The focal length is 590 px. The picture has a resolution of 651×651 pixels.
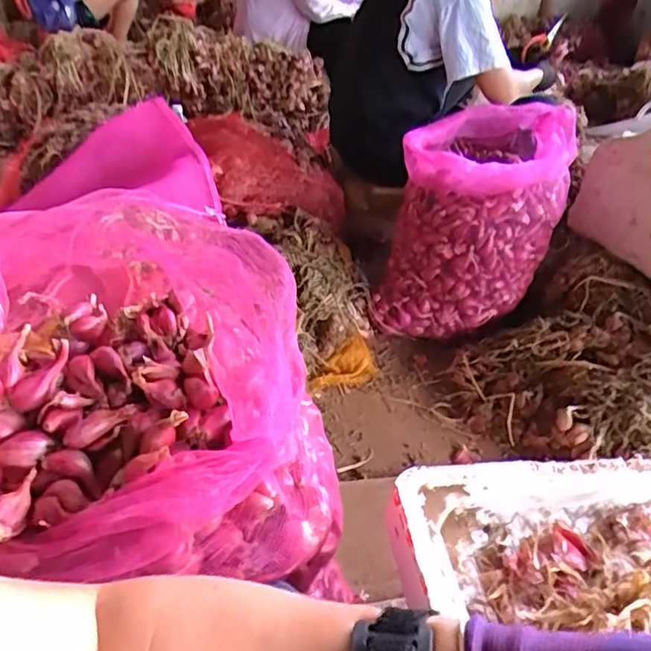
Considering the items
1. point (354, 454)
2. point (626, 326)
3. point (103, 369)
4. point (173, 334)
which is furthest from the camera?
point (626, 326)

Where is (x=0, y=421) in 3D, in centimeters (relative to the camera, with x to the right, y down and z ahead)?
(-23.9, 7.0, 43.1)

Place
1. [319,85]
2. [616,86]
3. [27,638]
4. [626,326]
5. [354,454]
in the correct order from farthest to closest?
[319,85]
[616,86]
[626,326]
[354,454]
[27,638]

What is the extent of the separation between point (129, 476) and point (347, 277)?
3.259 ft

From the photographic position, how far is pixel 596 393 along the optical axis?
104.6cm

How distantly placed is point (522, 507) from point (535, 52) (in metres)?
1.521

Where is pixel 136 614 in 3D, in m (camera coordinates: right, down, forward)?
(-0.091, 0.140, 0.284)

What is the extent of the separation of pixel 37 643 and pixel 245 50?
88.61 inches

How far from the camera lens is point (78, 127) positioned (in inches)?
56.49

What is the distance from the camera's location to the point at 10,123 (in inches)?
68.46

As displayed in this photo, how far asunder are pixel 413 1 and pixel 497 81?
0.889 ft

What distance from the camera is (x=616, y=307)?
1.167m

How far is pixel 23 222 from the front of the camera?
0.459m

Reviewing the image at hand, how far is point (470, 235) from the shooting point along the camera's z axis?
3.833 feet

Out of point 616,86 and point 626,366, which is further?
point 616,86

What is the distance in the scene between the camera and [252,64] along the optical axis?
213.5 centimetres

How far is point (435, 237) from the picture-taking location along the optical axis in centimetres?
120.3

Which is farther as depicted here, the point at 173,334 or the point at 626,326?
the point at 626,326

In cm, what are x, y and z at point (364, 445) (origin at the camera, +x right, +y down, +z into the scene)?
(7.1, 21.9, 106.7)

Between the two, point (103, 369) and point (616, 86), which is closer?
point (103, 369)

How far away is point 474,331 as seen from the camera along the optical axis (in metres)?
1.267

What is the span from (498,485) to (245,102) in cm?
186.6

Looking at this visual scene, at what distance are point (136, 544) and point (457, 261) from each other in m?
0.953
